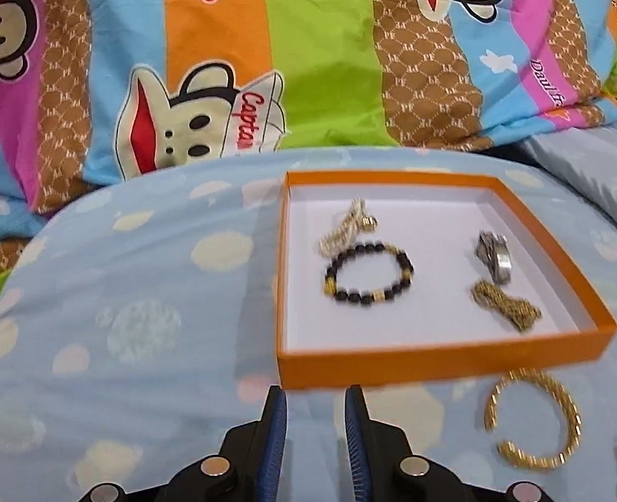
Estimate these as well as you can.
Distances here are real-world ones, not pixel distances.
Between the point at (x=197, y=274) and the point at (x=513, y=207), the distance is 27.6 centimeters.
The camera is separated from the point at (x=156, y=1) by 36.8 centimeters.
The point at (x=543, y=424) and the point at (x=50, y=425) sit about 27.6 centimeters from each other.
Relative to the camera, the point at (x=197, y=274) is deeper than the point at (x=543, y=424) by 10.8 centimeters.
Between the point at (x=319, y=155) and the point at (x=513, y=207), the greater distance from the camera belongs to the point at (x=319, y=155).
